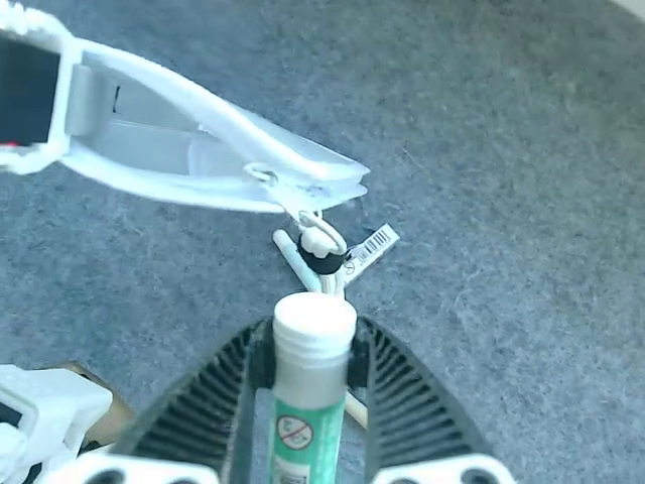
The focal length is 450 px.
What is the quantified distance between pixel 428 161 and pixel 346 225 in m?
0.084

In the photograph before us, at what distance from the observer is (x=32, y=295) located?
33.5cm

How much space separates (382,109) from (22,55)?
0.280 m

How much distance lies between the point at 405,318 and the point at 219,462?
262 millimetres

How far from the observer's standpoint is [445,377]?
1.048 feet

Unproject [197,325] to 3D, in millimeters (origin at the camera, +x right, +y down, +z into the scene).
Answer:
(-99, 60, 329)

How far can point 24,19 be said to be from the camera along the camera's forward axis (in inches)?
5.01

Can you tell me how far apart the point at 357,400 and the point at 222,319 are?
0.112 meters

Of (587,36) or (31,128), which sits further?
(587,36)

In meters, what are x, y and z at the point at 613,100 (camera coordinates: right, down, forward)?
(0.229, -0.117, 0.374)

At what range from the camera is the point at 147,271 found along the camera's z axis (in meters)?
0.339

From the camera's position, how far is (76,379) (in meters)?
0.272

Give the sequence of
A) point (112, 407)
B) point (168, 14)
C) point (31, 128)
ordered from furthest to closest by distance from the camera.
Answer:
point (168, 14) > point (112, 407) > point (31, 128)

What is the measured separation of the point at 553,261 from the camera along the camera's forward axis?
1.118 feet

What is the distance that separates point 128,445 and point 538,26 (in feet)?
1.429

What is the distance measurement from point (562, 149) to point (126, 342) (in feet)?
1.191

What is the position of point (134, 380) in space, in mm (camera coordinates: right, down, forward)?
(-140, 97, 319)

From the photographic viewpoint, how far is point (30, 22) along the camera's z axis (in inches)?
5.09

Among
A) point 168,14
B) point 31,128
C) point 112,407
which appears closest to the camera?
point 31,128

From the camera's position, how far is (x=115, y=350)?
32.5 centimetres

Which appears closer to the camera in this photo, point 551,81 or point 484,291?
point 484,291

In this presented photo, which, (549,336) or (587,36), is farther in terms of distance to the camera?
(587,36)

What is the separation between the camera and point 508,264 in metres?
0.340
